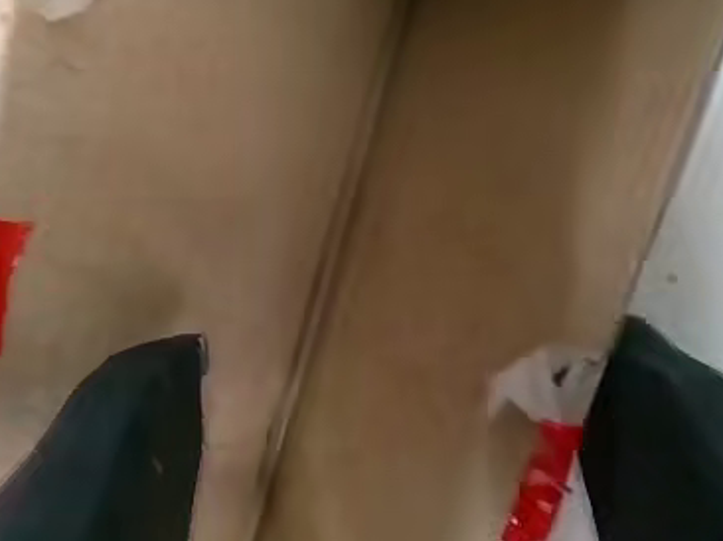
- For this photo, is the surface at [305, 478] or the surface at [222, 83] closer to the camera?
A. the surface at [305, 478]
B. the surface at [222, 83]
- B
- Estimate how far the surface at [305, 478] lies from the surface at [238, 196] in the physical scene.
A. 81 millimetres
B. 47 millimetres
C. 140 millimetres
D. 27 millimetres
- B
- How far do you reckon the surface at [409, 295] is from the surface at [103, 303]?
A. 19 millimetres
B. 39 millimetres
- B
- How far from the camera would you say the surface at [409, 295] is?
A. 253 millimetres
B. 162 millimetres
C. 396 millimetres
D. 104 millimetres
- D
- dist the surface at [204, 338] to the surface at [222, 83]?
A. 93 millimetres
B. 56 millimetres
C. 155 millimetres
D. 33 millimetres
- D
